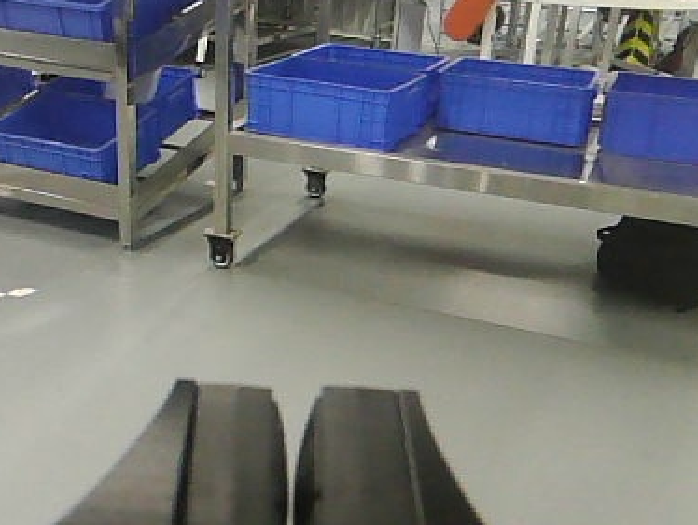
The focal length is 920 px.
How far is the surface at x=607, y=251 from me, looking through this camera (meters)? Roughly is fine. 2.53 m
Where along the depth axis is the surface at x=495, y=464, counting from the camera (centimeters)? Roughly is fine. 172 cm
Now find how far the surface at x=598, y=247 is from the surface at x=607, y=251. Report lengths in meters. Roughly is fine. 0.26 m
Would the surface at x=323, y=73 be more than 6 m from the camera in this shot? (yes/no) No
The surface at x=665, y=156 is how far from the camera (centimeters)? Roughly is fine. 239 cm
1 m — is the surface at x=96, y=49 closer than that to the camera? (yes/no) No
